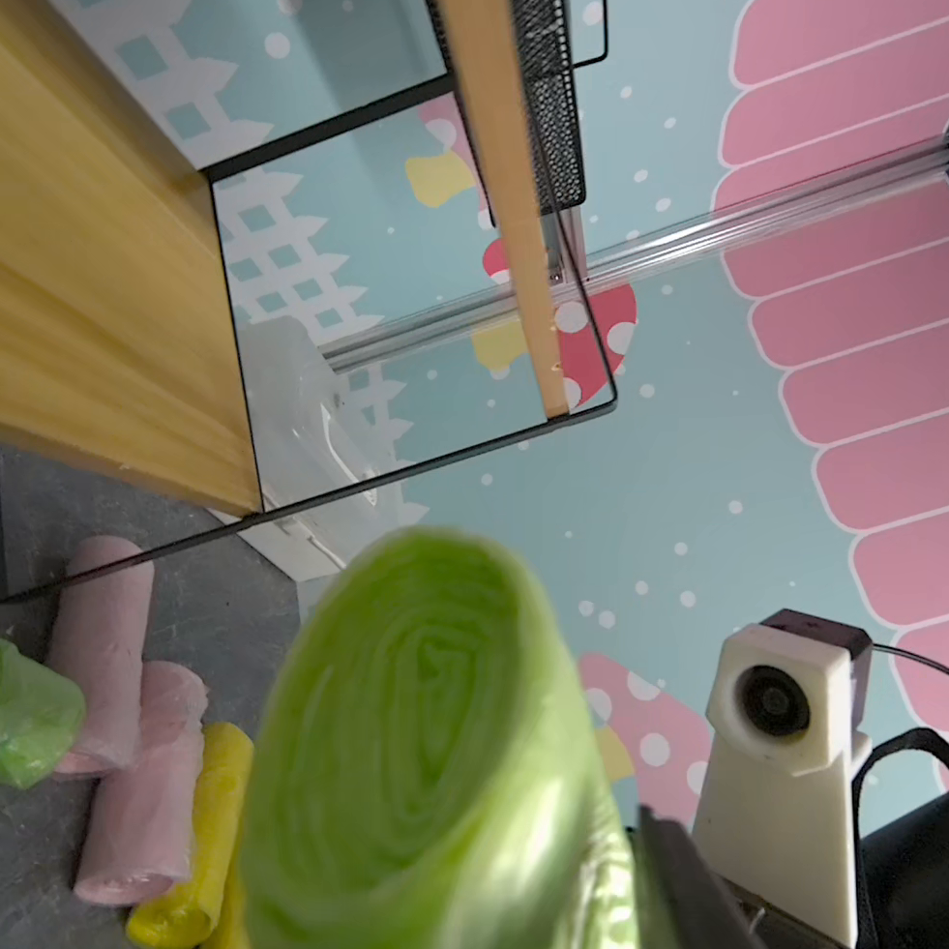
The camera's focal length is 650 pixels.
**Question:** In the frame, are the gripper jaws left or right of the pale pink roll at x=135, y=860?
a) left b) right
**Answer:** b) right

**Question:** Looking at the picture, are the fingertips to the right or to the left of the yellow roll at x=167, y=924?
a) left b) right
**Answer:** b) right

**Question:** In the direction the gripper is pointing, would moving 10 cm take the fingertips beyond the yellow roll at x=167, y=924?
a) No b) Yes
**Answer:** a) No

